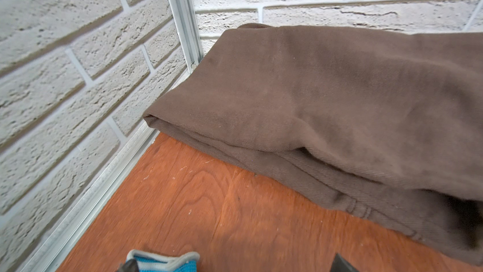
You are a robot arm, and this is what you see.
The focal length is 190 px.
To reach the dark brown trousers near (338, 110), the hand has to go right.
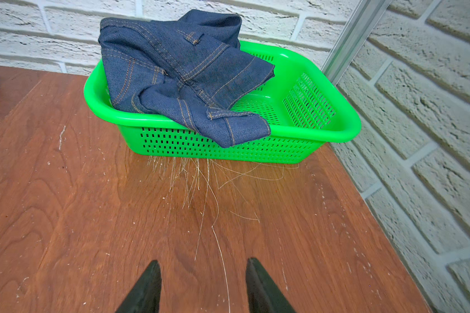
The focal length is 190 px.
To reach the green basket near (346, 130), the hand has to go right.
